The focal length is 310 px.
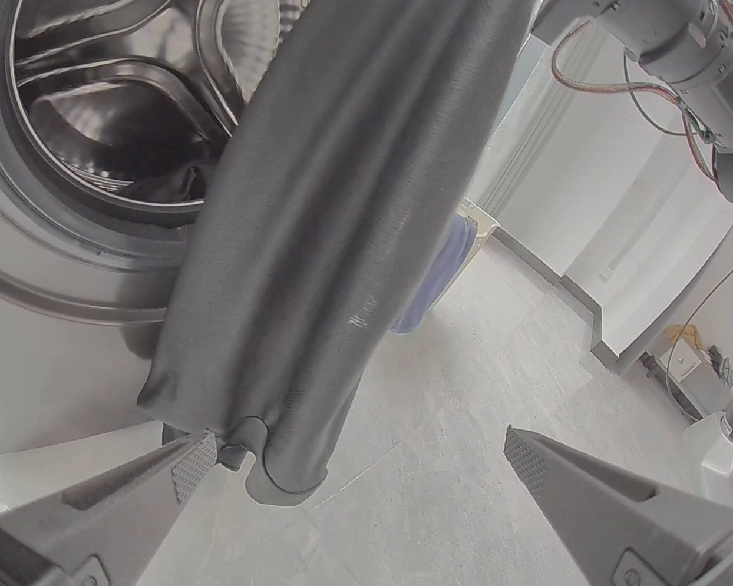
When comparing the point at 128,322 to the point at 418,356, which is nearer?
the point at 128,322

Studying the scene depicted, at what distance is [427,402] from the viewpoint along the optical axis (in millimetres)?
688

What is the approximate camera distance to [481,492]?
55.1 centimetres

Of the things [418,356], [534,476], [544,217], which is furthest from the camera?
[544,217]

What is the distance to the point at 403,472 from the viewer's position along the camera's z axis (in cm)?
52.0

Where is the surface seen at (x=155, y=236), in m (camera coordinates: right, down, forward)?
(-0.180, -0.048, 0.226)

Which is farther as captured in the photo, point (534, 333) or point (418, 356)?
point (534, 333)

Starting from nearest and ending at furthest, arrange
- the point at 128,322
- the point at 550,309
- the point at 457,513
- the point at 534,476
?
the point at 534,476
the point at 128,322
the point at 457,513
the point at 550,309

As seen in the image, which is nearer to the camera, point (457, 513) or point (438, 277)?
point (457, 513)

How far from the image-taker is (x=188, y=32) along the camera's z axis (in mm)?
284

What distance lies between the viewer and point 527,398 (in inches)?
34.69

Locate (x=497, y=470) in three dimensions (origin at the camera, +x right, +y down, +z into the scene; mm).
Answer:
(300, 405, 612)

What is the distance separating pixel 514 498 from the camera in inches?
22.33

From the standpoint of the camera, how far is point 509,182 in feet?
6.452

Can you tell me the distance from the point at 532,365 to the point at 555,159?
5.553ft

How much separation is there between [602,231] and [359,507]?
8.029ft

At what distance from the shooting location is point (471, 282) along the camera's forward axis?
4.546 feet

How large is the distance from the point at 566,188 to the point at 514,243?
0.574 meters

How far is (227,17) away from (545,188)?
232.9 centimetres

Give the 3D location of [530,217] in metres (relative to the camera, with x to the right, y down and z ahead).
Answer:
(1.256, -0.568, 2.140)

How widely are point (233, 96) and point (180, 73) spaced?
0.321ft

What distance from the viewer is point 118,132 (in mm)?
342

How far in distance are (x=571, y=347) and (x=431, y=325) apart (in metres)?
0.995
